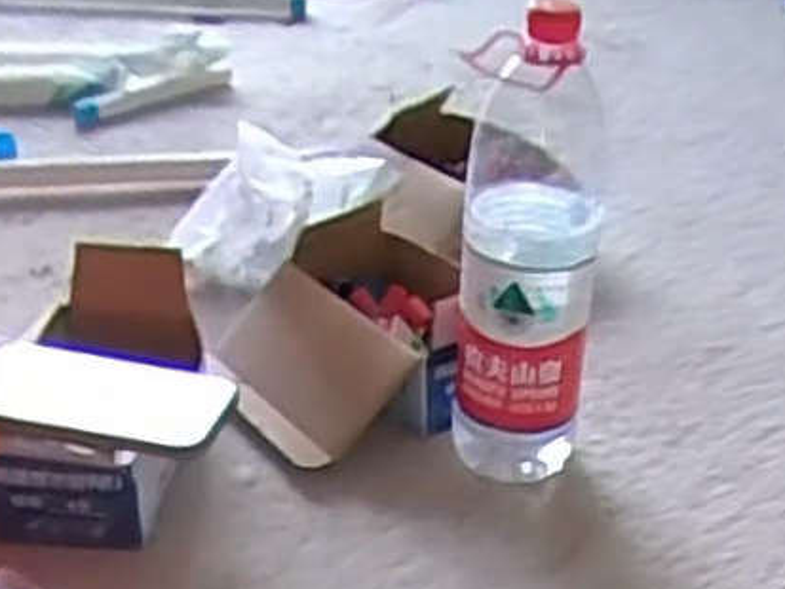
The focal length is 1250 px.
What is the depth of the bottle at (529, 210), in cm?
82.3
